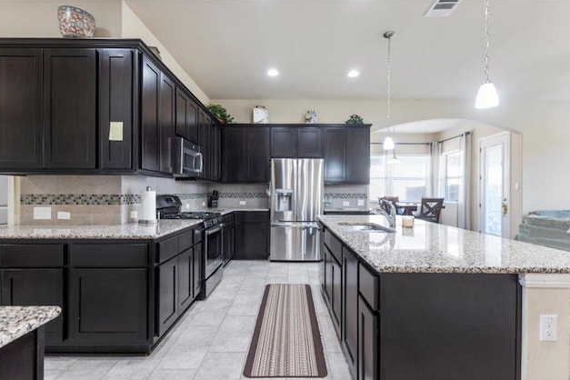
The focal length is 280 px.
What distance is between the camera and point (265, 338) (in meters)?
2.29

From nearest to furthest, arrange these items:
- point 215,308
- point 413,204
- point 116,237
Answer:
1. point 116,237
2. point 215,308
3. point 413,204

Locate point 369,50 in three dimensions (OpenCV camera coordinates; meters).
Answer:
(1.05, -1.74, 3.50)

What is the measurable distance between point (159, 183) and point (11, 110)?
1.43m

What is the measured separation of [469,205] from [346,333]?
6663 mm

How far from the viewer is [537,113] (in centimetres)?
546

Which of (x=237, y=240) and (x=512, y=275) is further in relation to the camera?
(x=237, y=240)

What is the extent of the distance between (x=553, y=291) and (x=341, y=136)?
407cm

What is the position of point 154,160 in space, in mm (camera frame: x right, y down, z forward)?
(-1210, -273, 2582)

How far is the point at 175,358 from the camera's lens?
202cm

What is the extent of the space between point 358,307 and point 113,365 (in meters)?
1.76

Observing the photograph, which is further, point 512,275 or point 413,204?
point 413,204

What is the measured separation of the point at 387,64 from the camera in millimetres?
3844

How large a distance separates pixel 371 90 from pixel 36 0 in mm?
4397

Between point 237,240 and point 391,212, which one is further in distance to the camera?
point 237,240

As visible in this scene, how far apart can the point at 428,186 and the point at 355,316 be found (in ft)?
25.7

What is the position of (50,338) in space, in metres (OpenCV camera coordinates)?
(-1.65, 1.05, 1.96)

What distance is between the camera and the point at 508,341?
1.20m

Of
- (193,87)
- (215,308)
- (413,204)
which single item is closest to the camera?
(215,308)

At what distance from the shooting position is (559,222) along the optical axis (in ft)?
12.0

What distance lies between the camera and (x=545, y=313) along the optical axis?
1.18 metres

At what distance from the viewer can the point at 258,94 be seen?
5086 millimetres

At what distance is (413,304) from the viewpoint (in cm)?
121
